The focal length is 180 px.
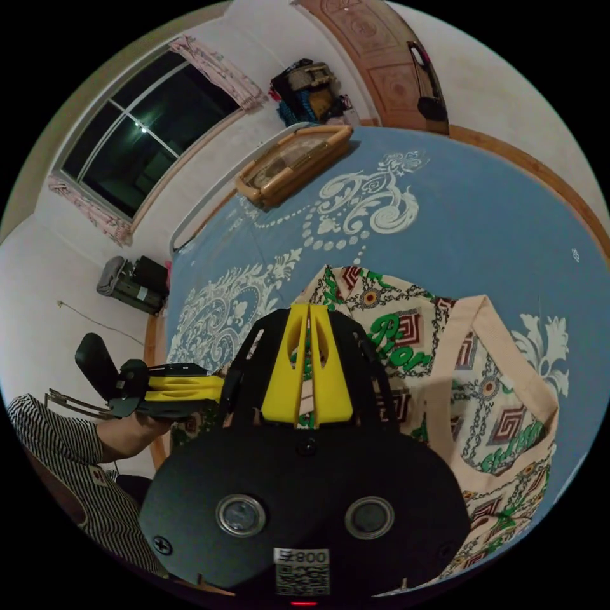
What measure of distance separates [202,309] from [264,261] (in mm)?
282

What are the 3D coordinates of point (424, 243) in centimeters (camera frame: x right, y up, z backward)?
(20.8, 11.8, -26.3)

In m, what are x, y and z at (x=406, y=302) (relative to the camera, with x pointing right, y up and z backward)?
(0.142, 0.011, -0.232)

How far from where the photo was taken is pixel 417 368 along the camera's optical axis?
0.209m

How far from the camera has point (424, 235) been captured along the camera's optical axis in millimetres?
268

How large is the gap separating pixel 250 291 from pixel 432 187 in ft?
1.677

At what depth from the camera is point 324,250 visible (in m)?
0.373

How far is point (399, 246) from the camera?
0.287m

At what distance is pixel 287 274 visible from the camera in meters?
0.402

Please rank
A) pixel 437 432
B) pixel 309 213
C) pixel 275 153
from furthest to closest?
pixel 275 153, pixel 309 213, pixel 437 432

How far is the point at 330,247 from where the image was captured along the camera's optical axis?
368 mm

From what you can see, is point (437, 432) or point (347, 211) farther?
point (347, 211)

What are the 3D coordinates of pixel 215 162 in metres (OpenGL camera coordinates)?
(-1.694, 2.723, -2.370)

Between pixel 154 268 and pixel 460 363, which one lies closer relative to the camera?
pixel 460 363

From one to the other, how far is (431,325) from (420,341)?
0.027m

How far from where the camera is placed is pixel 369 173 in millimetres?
400

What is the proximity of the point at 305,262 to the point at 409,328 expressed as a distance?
0.840 ft

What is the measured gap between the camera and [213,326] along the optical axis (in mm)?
472

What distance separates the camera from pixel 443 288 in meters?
0.226

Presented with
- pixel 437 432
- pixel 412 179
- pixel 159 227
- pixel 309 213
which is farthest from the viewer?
pixel 159 227

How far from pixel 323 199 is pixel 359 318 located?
37.4 cm

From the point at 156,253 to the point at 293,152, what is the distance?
12.747 feet

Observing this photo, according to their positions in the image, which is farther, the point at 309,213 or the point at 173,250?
the point at 173,250
